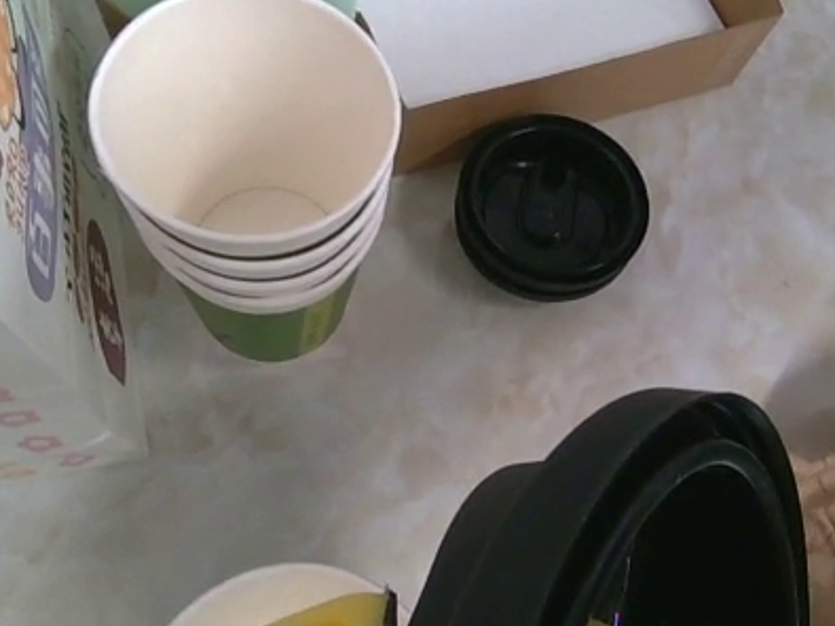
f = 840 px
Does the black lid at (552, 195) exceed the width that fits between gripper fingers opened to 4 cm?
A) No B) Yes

B)

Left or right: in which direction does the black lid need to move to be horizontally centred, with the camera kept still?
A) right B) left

B)

